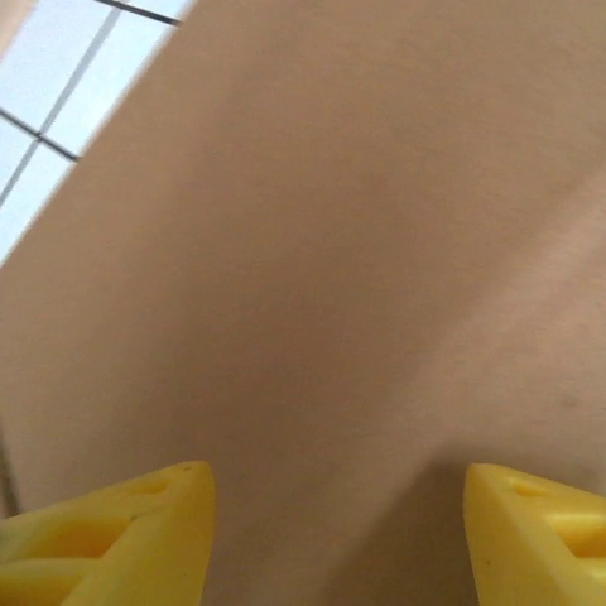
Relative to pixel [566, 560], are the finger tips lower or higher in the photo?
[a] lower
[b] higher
b
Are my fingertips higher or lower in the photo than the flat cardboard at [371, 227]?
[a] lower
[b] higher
a
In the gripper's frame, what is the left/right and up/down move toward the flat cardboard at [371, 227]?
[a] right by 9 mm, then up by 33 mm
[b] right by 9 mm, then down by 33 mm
a
